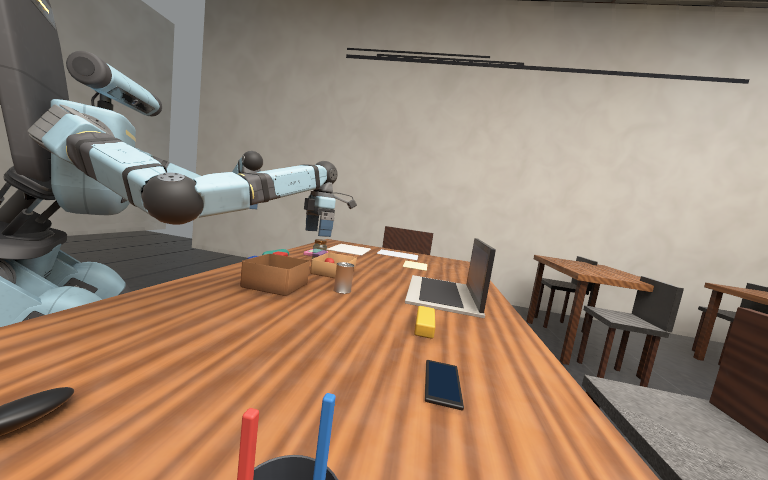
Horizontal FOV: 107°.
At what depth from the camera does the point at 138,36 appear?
15.035 ft

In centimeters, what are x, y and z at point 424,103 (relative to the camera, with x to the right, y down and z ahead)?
(51.2, -172.4, 363.1)

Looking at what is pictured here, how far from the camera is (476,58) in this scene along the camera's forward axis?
137.08 inches

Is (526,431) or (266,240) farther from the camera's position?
(266,240)

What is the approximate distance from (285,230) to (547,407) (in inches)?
157.57

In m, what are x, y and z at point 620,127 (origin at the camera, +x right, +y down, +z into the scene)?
(2.723, -1.295, 3.310)

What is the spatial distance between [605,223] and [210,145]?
5343 millimetres

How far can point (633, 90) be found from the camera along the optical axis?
3.253m

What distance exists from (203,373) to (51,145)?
627 mm

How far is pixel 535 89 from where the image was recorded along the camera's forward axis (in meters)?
3.412

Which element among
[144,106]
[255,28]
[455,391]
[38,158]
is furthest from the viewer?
[255,28]

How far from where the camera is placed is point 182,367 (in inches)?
19.09

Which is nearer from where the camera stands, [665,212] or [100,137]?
[100,137]

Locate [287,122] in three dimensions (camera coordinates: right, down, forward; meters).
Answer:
(-1.324, -1.612, 3.945)

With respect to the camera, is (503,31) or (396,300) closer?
(396,300)

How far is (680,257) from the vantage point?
334.4 cm

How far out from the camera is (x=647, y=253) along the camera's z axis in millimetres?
3395

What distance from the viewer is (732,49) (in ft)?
10.071

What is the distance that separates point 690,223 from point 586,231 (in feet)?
3.547

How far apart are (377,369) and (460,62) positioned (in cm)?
393.8

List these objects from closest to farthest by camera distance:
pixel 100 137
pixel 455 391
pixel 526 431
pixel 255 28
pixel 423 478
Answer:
pixel 423 478
pixel 526 431
pixel 455 391
pixel 100 137
pixel 255 28

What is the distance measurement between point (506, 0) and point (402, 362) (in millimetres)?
4359

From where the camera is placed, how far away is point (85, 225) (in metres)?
4.272
